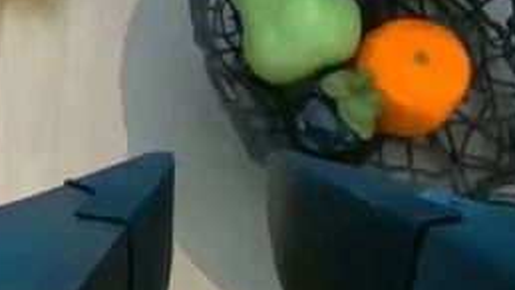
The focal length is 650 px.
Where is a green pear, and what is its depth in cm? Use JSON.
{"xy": [299, 14], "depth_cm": 40.4}
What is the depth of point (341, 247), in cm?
7.7
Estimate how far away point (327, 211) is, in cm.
8.3
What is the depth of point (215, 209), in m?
0.424
